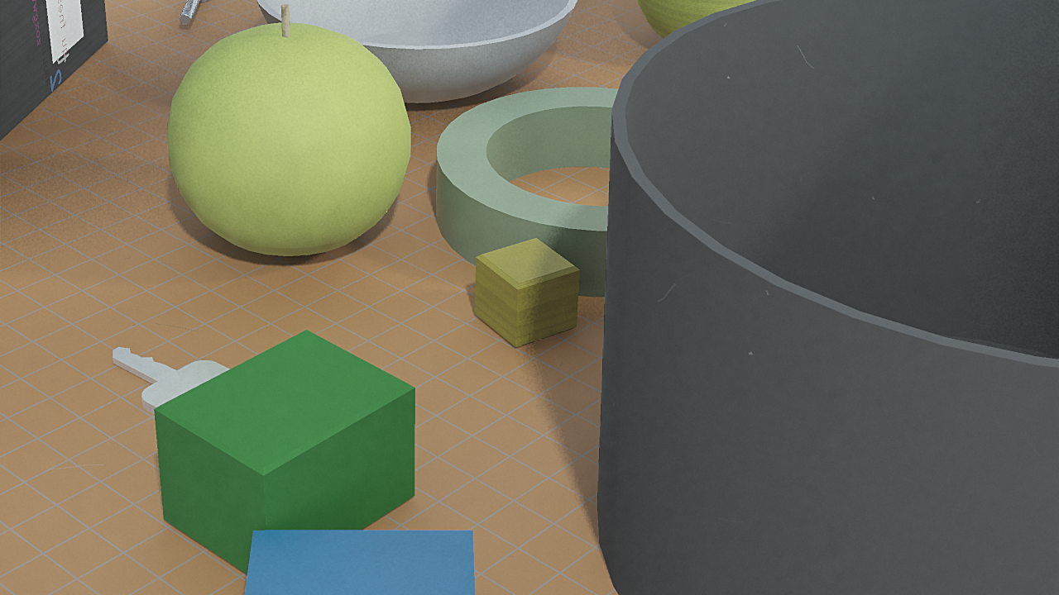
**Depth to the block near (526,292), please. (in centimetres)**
52.6 centimeters

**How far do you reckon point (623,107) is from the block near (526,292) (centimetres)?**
12.3 centimeters

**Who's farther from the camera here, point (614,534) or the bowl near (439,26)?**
the bowl near (439,26)

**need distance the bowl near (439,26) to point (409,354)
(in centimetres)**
24.3 centimeters

